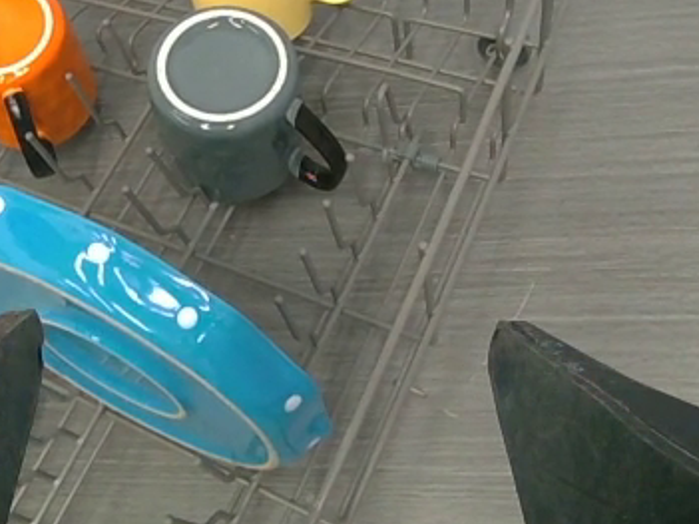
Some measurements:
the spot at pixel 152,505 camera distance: 44.6 centimetres.
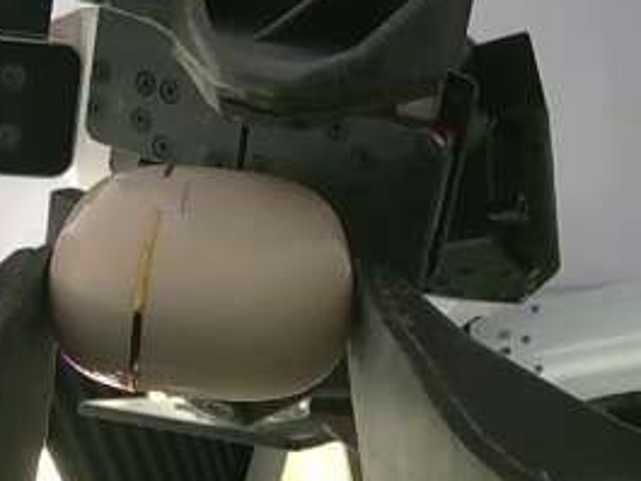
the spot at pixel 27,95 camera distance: 27.2 centimetres.
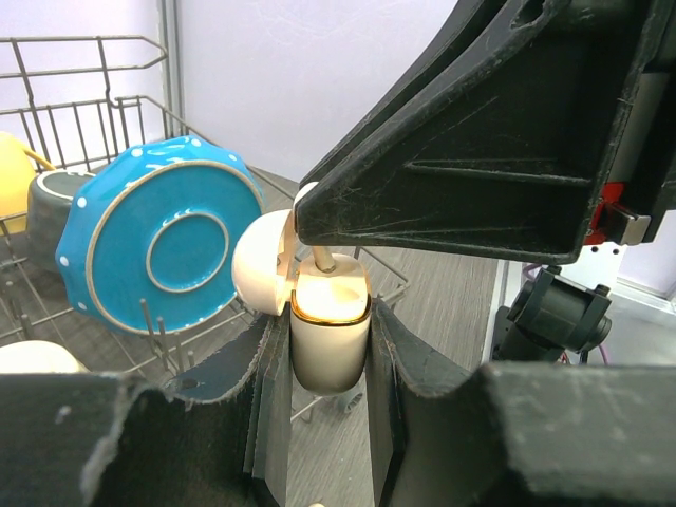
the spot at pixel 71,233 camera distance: 30.6 centimetres.
